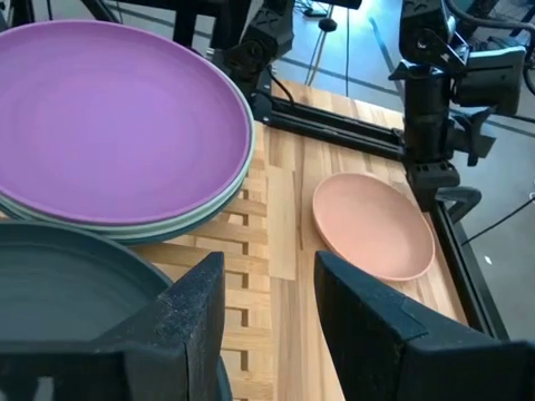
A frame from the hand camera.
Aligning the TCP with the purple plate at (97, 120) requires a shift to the left.
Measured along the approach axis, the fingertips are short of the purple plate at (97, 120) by 7 in.
